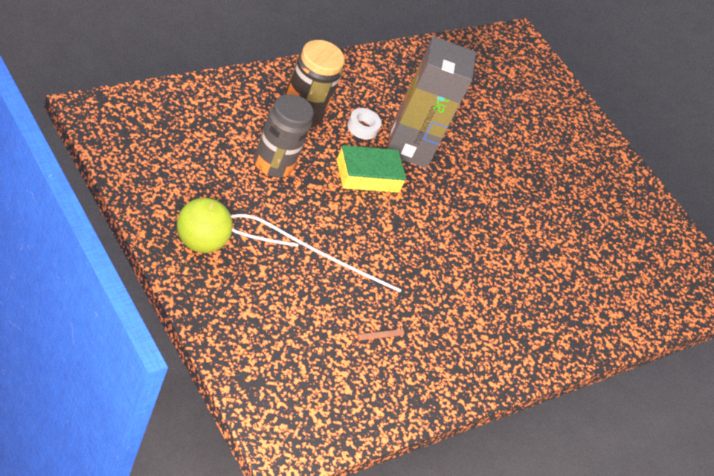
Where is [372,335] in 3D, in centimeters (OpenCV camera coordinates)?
(2.2, 13.6, 184.7)

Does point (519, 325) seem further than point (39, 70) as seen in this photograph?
No

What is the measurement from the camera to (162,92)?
2041mm

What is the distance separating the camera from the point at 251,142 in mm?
2031

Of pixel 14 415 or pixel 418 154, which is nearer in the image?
pixel 14 415

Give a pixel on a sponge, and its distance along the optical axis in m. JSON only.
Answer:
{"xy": [370, 169], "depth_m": 2.025}

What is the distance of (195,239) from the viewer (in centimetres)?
181.1

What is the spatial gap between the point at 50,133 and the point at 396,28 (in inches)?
39.47

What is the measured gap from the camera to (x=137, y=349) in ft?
3.98

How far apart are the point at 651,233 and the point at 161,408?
930 mm

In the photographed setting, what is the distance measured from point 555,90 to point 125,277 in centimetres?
90.5

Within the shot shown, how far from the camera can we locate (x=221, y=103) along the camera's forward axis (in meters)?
2.07

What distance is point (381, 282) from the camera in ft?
6.31

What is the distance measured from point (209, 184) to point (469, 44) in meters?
0.65

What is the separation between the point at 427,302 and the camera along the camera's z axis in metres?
1.93

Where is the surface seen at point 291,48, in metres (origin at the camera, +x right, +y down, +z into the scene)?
(-0.159, -0.456, 3.173)

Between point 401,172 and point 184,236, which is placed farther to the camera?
point 401,172

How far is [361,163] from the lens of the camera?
202.6 centimetres
